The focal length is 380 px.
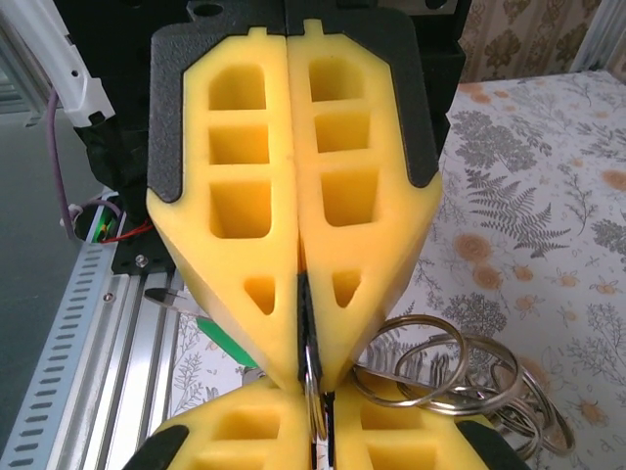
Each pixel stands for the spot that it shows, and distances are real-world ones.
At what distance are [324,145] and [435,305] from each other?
0.341m

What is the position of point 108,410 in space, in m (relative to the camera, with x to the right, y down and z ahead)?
(-0.181, 0.154, 0.330)

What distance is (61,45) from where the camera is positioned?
12.59 inches

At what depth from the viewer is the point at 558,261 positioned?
40.8cm

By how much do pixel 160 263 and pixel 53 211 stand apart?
0.653ft

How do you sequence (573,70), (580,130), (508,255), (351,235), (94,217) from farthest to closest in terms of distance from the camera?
(573,70), (580,130), (94,217), (508,255), (351,235)

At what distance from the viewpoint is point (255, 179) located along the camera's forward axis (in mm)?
65

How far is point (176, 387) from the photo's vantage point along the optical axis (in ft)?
1.113

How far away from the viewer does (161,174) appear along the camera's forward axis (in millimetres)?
65

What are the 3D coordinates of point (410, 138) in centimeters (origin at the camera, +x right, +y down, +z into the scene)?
(1.7, -1.7, 6.8)

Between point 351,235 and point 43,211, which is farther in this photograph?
point 43,211

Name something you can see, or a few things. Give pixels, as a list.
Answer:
- thin silvery wire keyring [455,377]
- small green-headed key [227,343]

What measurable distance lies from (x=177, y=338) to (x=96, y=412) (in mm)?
89

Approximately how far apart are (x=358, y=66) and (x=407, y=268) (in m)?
0.039

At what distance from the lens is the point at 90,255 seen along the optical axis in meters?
0.447

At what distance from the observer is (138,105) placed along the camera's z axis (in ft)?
0.357

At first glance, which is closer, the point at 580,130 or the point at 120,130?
the point at 120,130

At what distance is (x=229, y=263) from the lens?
6.1 centimetres
